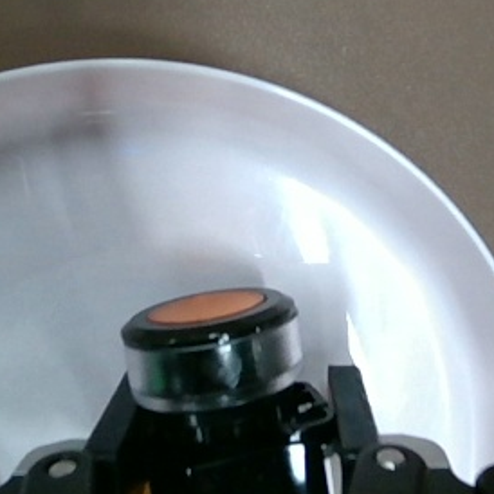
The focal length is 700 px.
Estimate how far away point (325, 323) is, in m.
0.15
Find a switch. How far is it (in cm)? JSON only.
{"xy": [213, 348], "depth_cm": 12.3}
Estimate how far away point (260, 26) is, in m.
0.16
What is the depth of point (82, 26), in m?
0.15
